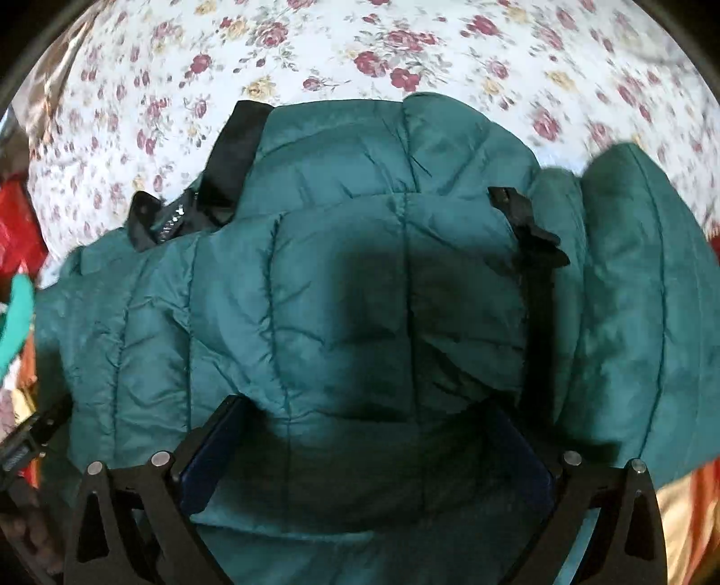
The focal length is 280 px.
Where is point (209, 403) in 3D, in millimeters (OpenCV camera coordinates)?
(-71, 39, 110)

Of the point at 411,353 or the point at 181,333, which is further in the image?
the point at 181,333

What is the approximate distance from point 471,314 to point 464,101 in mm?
166

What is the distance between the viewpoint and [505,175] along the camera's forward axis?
0.352ft

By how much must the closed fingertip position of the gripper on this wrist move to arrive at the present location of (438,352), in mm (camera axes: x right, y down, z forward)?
(27, -24, -31)

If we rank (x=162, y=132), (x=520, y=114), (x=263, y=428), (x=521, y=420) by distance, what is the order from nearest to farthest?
(x=521, y=420) < (x=263, y=428) < (x=520, y=114) < (x=162, y=132)

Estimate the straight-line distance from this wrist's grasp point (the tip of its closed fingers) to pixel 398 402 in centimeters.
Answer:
3.4

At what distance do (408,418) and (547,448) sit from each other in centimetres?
5.2

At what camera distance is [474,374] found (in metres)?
0.10

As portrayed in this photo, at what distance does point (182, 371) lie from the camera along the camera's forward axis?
11.6 centimetres

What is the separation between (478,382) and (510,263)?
0.05m

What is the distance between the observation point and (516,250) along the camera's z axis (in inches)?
3.92

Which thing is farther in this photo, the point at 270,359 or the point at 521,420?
the point at 270,359

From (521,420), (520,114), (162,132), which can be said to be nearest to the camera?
(521,420)

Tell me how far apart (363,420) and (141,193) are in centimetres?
26.4

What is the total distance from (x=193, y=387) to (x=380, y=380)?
0.09 meters

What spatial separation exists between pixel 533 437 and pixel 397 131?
14.4 cm

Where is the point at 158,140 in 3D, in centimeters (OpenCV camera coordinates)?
(-20.8, -18.1, 17.9)

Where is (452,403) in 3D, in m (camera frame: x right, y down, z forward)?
(0.034, 0.032, 0.097)

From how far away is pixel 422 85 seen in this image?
146 millimetres

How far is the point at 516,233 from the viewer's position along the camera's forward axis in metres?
0.10

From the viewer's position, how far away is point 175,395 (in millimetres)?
112

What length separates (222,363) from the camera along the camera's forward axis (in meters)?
0.12

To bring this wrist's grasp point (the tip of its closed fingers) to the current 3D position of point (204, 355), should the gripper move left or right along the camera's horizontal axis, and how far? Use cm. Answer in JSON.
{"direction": "left", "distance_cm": 7.7}

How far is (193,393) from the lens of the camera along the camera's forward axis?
4.43 inches

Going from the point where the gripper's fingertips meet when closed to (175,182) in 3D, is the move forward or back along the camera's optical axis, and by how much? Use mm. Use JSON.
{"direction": "forward", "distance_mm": 67}
